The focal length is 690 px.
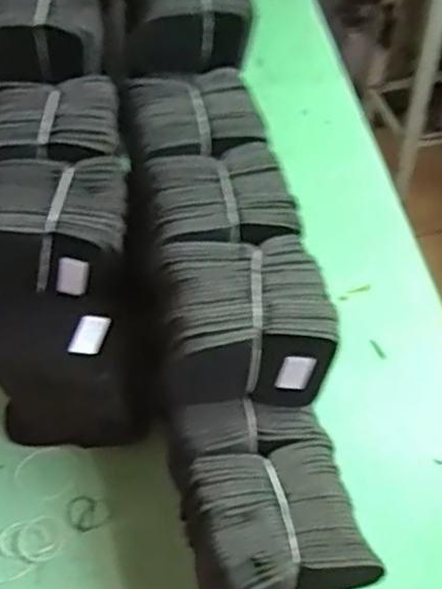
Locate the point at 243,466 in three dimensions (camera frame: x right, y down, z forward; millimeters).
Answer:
(18, 141, 550)

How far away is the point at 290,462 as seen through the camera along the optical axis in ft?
1.840

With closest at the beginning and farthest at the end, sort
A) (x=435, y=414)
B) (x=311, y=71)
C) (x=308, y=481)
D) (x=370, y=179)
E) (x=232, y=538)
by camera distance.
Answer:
(x=232, y=538) → (x=308, y=481) → (x=435, y=414) → (x=370, y=179) → (x=311, y=71)

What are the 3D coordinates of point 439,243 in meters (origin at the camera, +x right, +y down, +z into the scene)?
(0.575, -0.126, 1.855)

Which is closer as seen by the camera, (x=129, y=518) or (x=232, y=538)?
(x=232, y=538)

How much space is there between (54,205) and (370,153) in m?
0.466

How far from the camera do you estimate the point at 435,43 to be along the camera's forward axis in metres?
1.566

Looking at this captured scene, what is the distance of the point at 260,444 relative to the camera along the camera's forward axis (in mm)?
569

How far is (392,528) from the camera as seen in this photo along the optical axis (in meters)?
0.597

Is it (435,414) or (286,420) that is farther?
(435,414)

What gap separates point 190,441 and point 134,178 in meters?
0.253

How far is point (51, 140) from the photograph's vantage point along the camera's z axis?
688 millimetres

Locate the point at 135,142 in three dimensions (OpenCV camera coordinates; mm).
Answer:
(-82, -142, 688)

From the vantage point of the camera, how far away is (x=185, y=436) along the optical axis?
55.9 cm

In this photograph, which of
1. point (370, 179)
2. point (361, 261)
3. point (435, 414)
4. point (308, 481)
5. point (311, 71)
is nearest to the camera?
point (308, 481)

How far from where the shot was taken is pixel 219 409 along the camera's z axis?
1.902 feet

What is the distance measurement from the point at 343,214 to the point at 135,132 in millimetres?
285

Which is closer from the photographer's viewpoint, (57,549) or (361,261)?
(57,549)

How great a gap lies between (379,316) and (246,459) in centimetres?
27.7

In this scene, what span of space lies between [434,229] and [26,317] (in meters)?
1.552

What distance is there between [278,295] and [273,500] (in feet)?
0.542

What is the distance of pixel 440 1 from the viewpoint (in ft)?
4.888

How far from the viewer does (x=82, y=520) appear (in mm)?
607
